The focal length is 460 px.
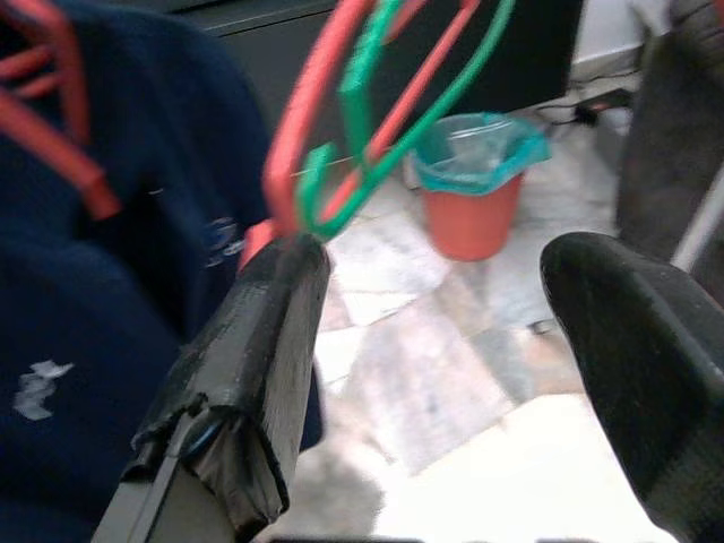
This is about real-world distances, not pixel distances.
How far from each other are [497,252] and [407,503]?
1.810 ft

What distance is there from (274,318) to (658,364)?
0.06 m

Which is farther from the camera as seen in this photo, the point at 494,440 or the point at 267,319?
the point at 494,440

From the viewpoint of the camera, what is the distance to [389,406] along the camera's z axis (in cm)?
81.1

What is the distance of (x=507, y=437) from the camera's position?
0.74 meters

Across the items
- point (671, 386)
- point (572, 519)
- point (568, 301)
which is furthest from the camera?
point (572, 519)

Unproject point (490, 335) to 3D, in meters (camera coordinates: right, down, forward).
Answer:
(0.241, 0.132, 0.877)

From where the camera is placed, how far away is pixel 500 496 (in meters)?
0.68

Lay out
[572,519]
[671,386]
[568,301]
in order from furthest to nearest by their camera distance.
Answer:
[572,519] → [568,301] → [671,386]

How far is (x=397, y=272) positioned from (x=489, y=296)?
20.8cm

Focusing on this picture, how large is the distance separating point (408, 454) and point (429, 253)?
1.503 ft

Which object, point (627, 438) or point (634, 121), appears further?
point (634, 121)

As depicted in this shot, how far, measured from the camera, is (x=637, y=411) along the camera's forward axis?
70 mm

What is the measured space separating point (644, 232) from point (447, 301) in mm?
386

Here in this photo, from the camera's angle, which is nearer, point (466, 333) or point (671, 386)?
point (671, 386)

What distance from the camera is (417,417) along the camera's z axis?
78.9cm

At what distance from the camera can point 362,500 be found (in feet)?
2.33

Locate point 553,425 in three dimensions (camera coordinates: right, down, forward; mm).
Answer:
(309, 261, 745)

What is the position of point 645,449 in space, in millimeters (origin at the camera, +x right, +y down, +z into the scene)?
(42, 27, 68)

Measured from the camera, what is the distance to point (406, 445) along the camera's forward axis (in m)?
0.76

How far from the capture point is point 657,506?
6.7cm

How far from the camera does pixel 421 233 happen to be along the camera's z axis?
1100 millimetres

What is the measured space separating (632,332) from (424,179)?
814mm
